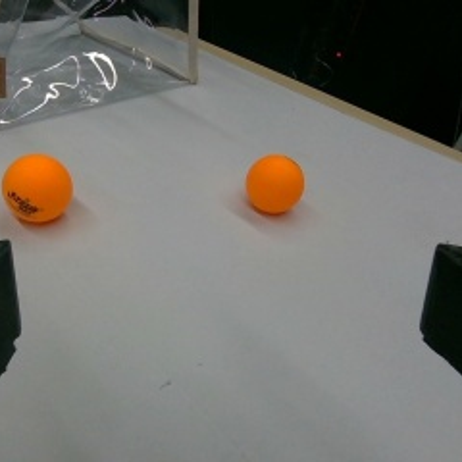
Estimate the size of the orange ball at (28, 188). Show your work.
Physical size ≈ 3.8 cm
Opposite edges: (2, 188), (72, 188)
Apparent size = 72 - 2 = 70 px
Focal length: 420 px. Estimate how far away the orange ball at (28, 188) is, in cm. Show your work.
Distance from the camera = focal length · physical size / apparent size = 420 · 3.8 / 70 = 22.8 cm
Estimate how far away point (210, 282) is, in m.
0.237
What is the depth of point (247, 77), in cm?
51.8
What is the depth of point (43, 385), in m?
0.177
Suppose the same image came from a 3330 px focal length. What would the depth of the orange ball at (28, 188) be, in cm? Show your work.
Distance from the camera = focal length · physical size / apparent size = 3330 · 3.8 / 70 = 180.8 cm
